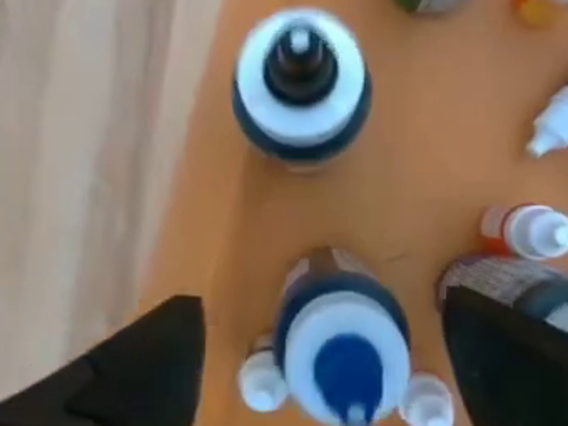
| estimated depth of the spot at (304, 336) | 11 cm |
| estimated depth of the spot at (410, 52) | 20 cm |
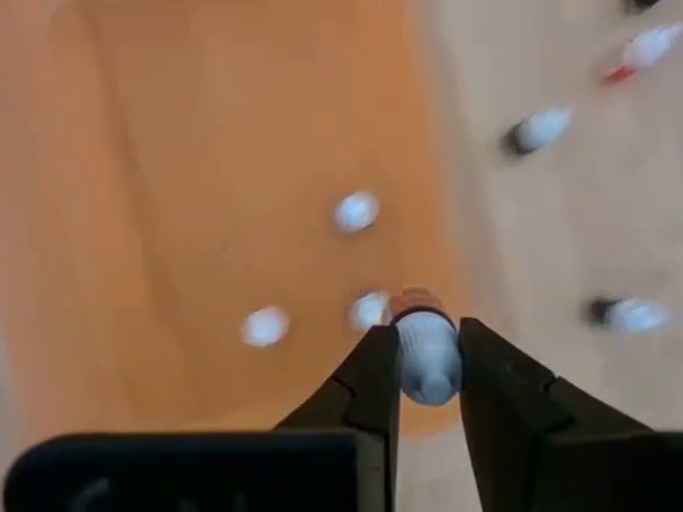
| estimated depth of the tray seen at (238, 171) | 25 cm |
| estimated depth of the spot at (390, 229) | 26 cm |
